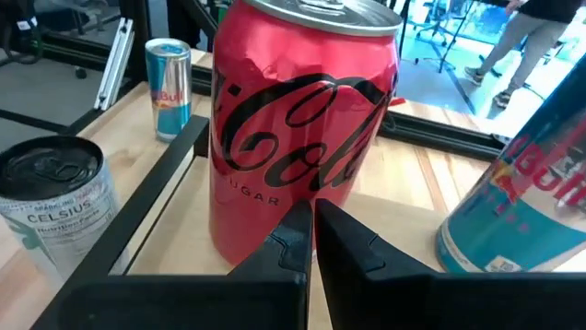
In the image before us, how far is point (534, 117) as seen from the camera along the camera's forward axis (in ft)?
0.432

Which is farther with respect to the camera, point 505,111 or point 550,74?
point 550,74

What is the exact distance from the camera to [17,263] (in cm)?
27.3

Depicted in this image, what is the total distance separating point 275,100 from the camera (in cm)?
9.3

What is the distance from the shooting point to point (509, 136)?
62.2 centimetres

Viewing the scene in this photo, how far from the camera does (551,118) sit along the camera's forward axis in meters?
0.122

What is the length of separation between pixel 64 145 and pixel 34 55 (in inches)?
20.43

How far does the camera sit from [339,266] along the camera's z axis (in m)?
0.074

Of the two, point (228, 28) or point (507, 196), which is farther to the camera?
point (507, 196)

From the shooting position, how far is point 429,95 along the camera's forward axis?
2855 mm

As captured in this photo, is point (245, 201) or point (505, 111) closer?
point (245, 201)

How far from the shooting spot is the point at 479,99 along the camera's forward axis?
9.934ft

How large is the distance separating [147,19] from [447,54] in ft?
13.345

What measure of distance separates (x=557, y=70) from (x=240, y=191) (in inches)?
198.35

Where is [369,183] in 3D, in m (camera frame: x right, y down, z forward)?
(0.114, 0.028, 0.451)

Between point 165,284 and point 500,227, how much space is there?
0.160m

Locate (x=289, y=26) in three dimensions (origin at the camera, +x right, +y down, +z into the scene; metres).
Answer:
(-0.001, -0.041, 0.087)

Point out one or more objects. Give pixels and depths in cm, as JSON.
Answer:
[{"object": "red Coca-Cola can", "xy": [301, 137], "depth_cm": 10.0}, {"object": "light wooden shelf", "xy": [181, 248], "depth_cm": 15.6}]
